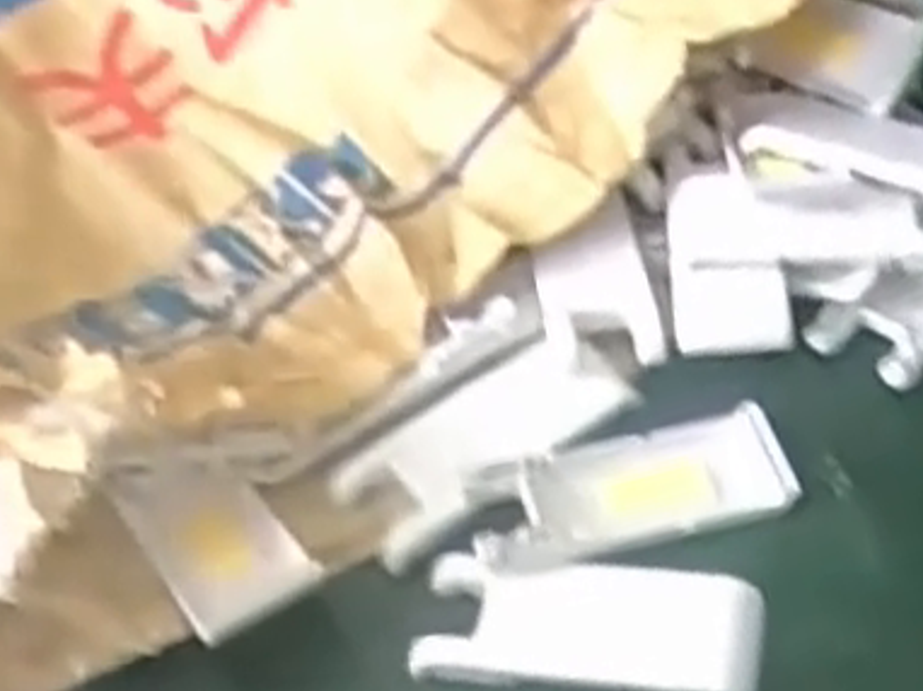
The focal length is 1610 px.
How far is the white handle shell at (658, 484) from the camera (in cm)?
51.3
